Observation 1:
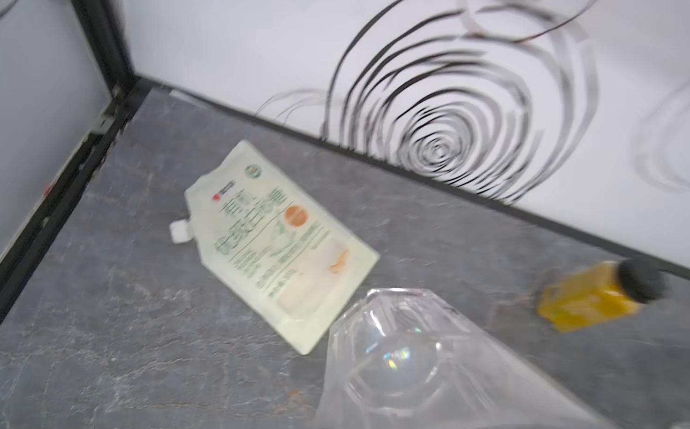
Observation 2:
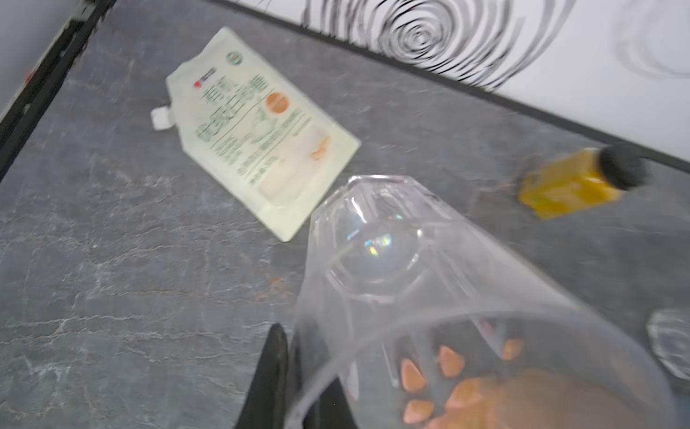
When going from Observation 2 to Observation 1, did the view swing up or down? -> Up
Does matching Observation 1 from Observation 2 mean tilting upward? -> Yes
